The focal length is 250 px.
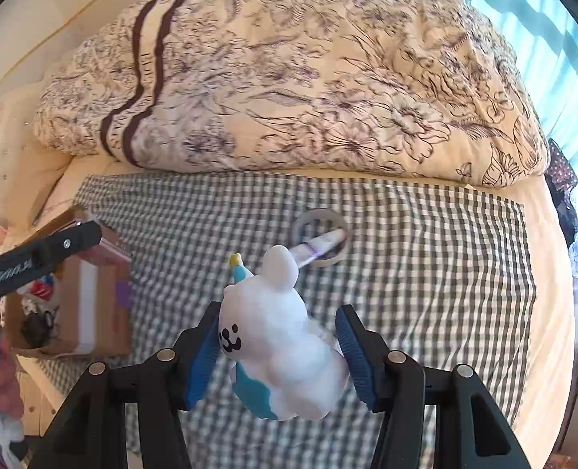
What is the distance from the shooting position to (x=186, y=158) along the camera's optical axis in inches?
15.87

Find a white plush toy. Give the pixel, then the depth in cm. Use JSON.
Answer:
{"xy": [282, 336], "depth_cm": 8.3}

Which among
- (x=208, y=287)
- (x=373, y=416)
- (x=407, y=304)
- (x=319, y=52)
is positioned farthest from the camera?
(x=319, y=52)

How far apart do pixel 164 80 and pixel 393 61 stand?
0.534 m

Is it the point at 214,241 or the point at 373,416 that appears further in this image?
the point at 214,241

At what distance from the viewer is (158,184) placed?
0.435 m

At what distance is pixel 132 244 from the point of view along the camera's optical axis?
15.51 inches

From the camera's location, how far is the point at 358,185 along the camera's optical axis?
0.358 m

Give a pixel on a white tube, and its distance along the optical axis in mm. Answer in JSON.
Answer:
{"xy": [320, 244], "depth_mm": 313}

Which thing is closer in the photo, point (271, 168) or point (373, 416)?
point (373, 416)

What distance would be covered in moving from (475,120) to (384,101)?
154mm

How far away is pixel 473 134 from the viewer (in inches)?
10.91

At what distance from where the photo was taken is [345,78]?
0.362 metres

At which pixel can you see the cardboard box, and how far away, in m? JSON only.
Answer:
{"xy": [98, 308], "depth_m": 0.264}

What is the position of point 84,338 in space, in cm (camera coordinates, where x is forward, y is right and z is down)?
(22.0, -26.9, 13.3)

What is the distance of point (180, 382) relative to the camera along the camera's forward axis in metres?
0.060

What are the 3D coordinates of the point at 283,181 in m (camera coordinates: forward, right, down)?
(0.391, -0.008, -0.085)

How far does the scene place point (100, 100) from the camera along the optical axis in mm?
484

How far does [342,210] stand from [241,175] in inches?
6.95

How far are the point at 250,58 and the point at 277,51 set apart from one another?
6.5cm
